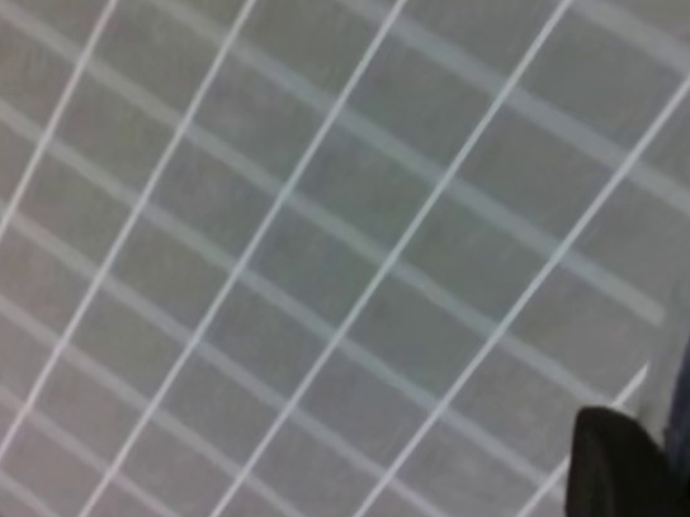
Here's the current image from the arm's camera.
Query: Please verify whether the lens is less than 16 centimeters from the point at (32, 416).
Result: No
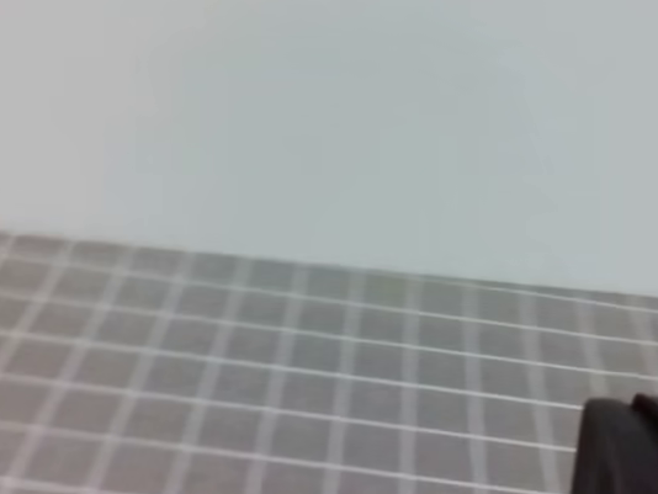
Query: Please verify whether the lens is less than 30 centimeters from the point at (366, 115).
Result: No
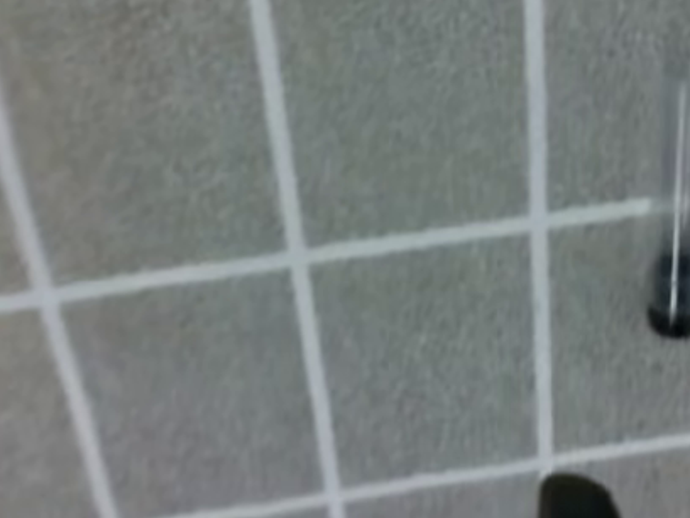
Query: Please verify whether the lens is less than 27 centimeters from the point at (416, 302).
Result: Yes
